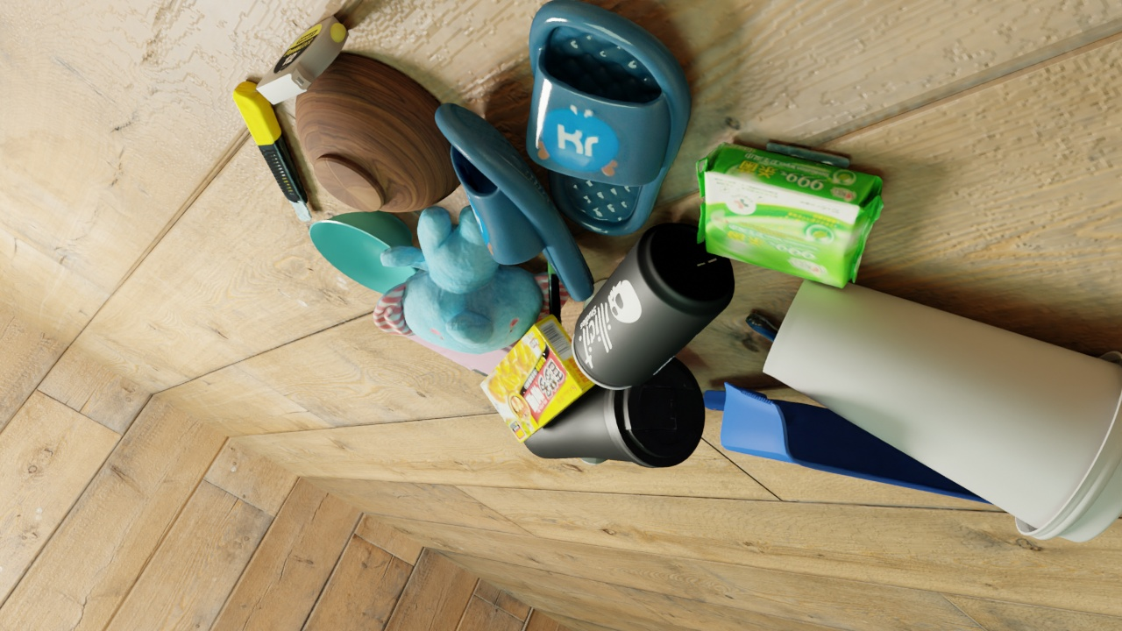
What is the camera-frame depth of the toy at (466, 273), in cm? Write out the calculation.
Edge pixels: (378, 301), (544, 301)
Real span parallel to the image plane ≈ 14.7 cm
Apparent span = 544 − 378 = 166 px
Focal length ≈ 800 px
Distance from the camera = focal length × real span / apparent span = 800 × 14.7 / 166 = 70.8 cm
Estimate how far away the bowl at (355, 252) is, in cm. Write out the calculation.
Edge pixels: (309, 236), (412, 236)
Real span parallel to the image plane ≈ 10.1 cm
Apparent span = 412 − 309 = 103 px
Distance from the camera = focal length × real span / apparent span = 800 × 10.1 / 103 = 78.4 cm
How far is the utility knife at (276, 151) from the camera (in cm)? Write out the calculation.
Edge pixels: (242, 82), (310, 219)
Real span parallel to the image plane ≈ 14.5 cm
Apparent span = √((310 − 242)² + (219 − 82)²) = 153 px
Distance from the camera = focal length × real span / apparent span = 800 × 14.5 / 153 = 75.8 cm
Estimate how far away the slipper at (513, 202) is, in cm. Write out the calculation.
Edge pixels: (473, 112), (574, 299)
Real span parallel to the image plane ≈ 15.9 cm
Apparent span = √((574 − 473)² + (299 − 112)²) = 213 px
Distance from the camera = focal length × real span / apparent span = 800 × 15.9 / 213 = 59.7 cm
